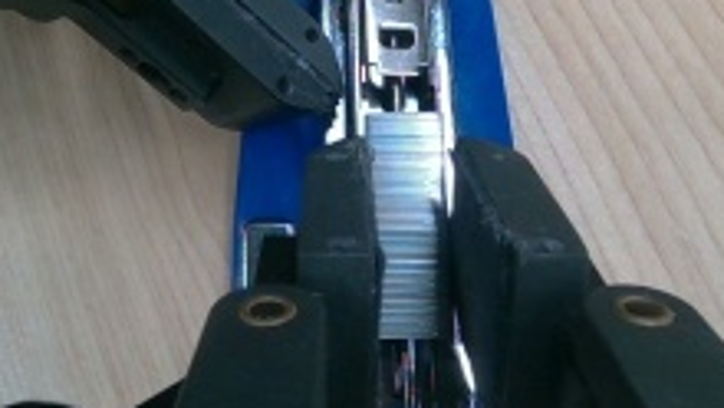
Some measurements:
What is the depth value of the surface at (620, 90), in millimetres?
164
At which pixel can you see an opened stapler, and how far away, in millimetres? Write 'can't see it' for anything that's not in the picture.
(383, 100), 110 mm
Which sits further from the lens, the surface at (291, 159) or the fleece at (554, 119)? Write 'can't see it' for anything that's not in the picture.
can't see it
